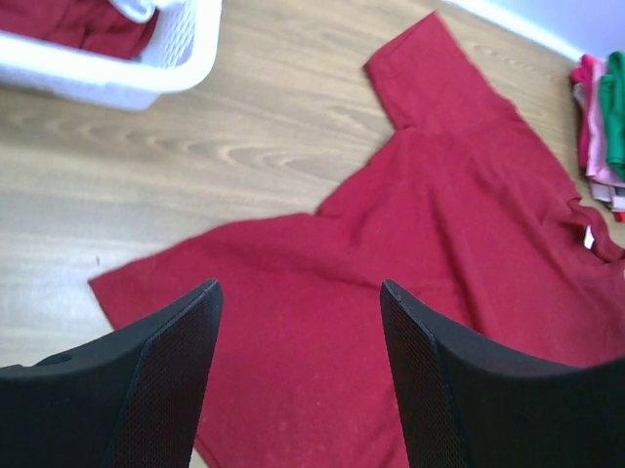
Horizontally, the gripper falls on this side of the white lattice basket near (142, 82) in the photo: right
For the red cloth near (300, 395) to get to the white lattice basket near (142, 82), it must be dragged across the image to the left.
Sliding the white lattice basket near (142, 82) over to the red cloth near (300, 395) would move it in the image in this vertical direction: down.
